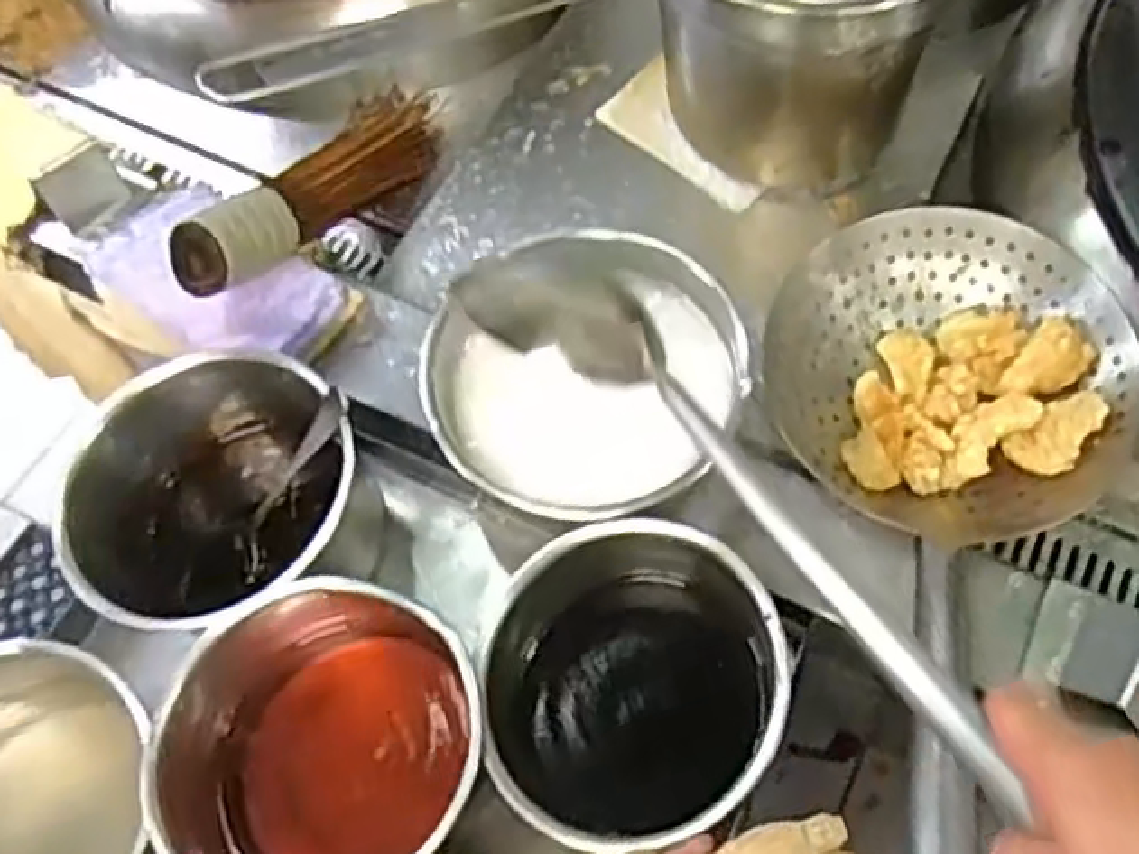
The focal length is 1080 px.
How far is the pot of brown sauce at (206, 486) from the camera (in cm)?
62.6
